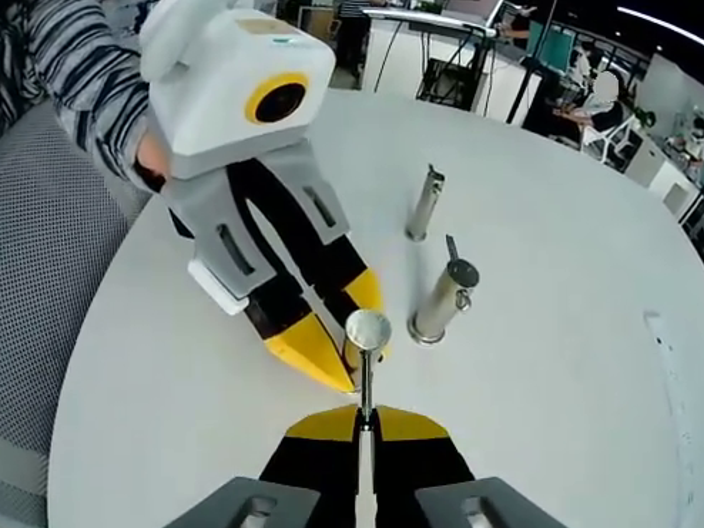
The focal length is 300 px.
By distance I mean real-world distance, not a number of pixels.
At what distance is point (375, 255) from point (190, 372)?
16.0 centimetres

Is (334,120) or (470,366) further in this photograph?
(334,120)

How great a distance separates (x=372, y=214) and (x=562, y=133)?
2248mm

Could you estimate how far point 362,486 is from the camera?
0.428 ft

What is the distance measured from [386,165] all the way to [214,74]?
0.27 m

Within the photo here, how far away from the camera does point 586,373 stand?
184mm

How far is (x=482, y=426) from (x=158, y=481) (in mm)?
200

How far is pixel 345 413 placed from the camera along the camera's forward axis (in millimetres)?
101

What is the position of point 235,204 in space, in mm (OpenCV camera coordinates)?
(-52, -27, 128)

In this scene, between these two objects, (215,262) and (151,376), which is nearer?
(215,262)

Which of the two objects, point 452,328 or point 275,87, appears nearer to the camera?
point 275,87

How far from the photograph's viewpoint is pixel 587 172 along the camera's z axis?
453mm

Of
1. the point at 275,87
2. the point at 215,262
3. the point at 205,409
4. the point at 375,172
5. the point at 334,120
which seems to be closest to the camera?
the point at 275,87

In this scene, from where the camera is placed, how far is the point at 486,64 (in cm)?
145.8

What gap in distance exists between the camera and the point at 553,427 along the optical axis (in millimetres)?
155

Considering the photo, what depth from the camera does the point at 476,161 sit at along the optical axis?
0.37 meters

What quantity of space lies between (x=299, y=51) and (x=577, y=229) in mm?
385

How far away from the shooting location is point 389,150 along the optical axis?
0.35 m

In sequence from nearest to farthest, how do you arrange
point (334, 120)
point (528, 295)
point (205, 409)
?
point (205, 409)
point (528, 295)
point (334, 120)

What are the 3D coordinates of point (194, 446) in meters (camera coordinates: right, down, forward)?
(-0.090, 0.103, 0.131)

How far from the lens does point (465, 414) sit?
0.531 feet

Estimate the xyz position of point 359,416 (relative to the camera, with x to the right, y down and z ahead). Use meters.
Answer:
(0.003, 0.056, 0.101)

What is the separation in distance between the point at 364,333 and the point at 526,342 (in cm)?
15.5
